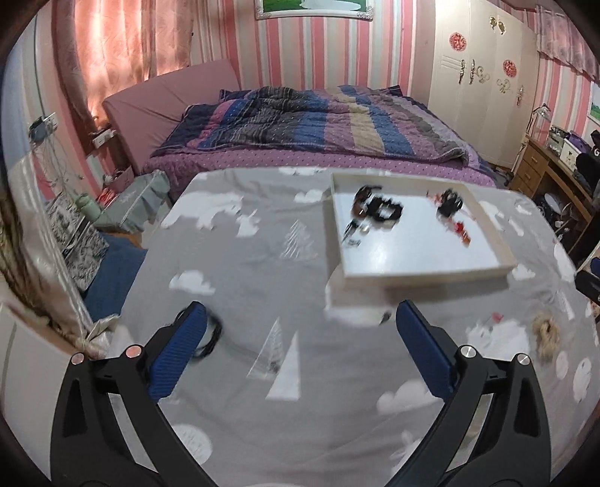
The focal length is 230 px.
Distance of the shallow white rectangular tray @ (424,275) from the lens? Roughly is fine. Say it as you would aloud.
Eleven inches
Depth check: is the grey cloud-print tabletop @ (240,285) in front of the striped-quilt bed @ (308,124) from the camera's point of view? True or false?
True
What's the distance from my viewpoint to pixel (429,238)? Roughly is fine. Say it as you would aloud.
Fourteen inches
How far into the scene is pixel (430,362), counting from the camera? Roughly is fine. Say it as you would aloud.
Three inches
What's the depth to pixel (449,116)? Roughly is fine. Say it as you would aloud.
Seventy-three inches
